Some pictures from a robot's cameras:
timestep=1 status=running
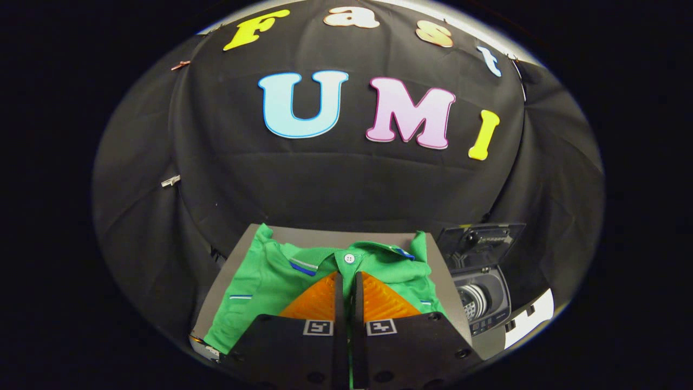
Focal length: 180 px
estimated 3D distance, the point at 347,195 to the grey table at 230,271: 60 centimetres
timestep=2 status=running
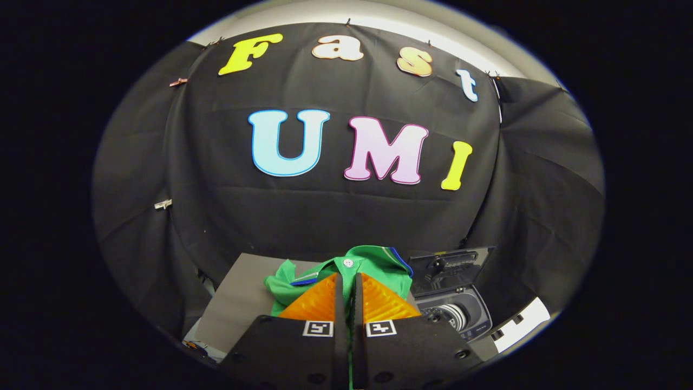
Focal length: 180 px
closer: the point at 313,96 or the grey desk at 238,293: the grey desk at 238,293
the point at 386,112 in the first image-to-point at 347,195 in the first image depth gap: 20 centimetres
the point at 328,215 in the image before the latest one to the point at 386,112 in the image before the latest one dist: 56 centimetres
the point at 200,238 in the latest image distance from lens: 71 centimetres
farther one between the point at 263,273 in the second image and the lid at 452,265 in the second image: the lid at 452,265 in the second image
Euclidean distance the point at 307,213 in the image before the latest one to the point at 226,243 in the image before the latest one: 61 centimetres
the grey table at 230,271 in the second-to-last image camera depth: 21 centimetres
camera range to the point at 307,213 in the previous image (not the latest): 80 centimetres
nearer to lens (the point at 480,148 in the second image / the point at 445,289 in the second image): the point at 445,289 in the second image
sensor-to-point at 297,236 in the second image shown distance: 80 centimetres
